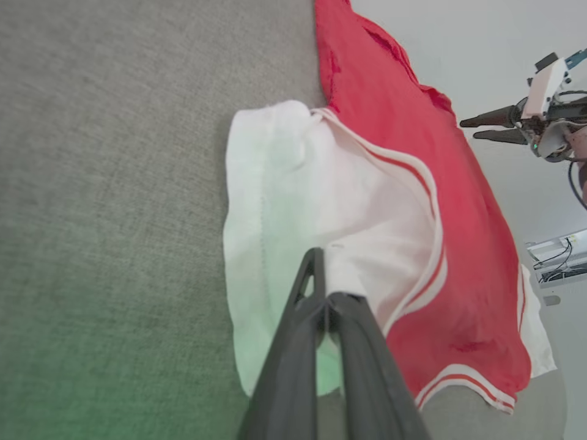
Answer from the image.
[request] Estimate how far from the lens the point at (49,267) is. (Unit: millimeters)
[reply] Looks like 101 mm.
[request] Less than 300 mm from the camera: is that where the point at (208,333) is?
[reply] yes
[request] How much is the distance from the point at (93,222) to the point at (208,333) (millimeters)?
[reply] Just about 58 mm.
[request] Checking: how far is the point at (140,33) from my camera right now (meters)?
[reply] It's roughly 0.135 m from the lens.
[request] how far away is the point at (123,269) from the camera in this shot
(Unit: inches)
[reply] I'd say 4.4 in.
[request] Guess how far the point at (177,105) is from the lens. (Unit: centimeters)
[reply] The point at (177,105) sits about 13.6 cm away.
